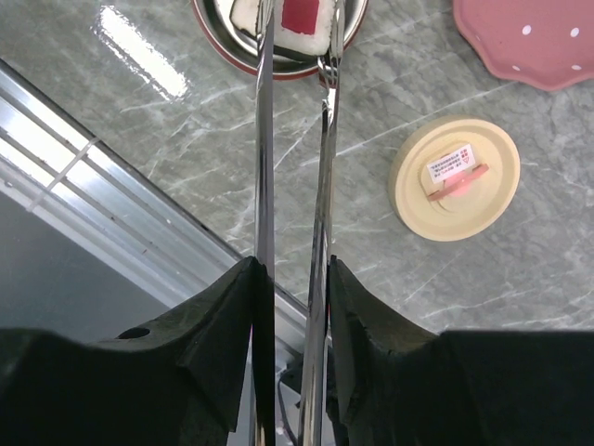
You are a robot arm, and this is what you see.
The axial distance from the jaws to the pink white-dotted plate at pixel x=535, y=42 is 216 mm.
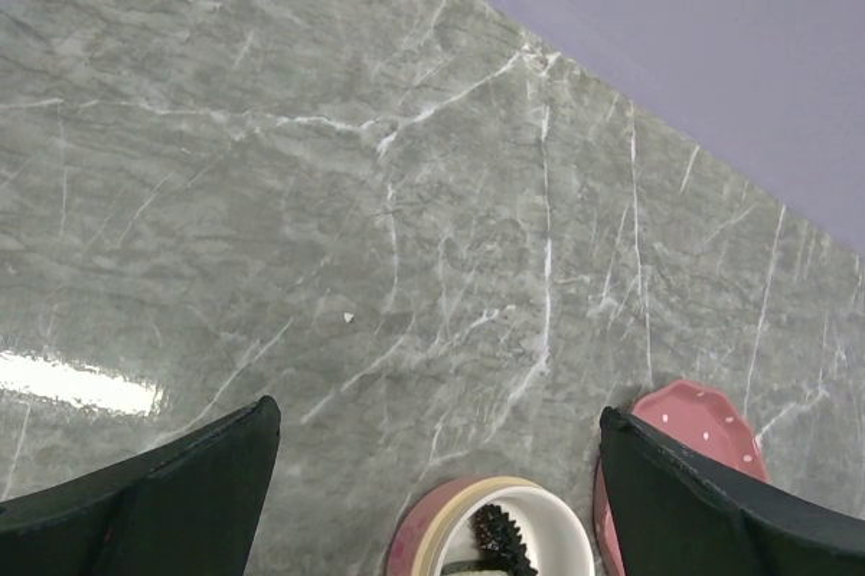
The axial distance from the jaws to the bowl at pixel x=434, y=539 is 28 mm.
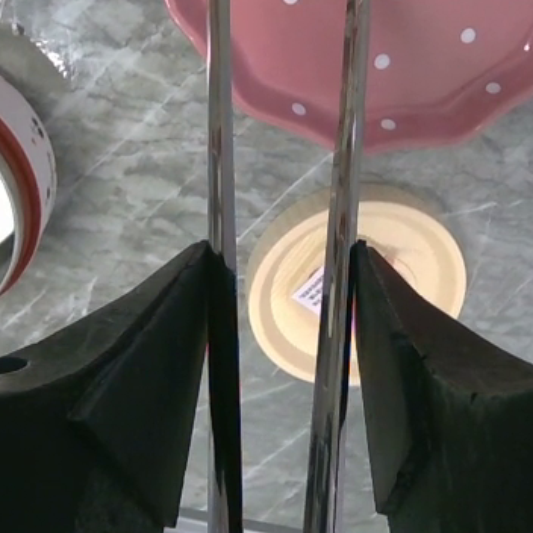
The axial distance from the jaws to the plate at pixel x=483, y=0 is 151 mm.
